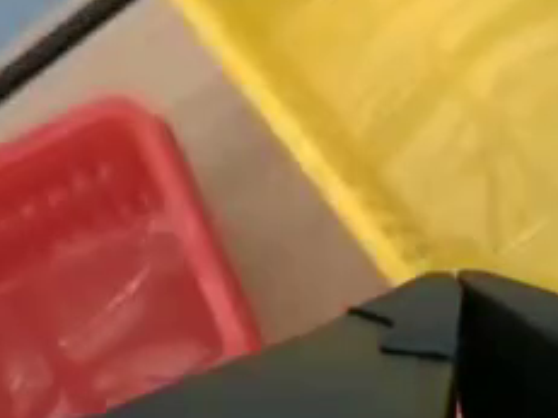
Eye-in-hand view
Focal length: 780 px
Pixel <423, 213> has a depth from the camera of 23.7 centimetres.
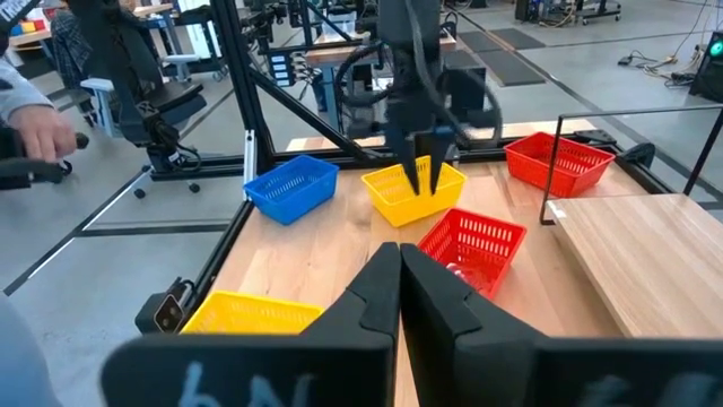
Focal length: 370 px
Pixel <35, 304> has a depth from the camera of 209.3 centimetres.
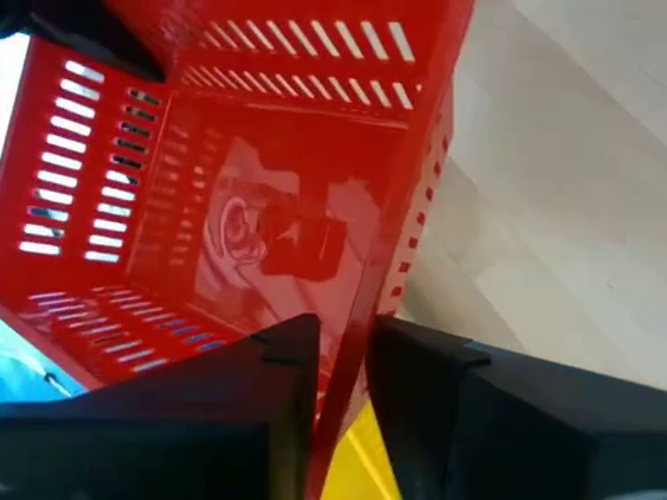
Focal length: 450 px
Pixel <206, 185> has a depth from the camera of 20.1 centimetres.
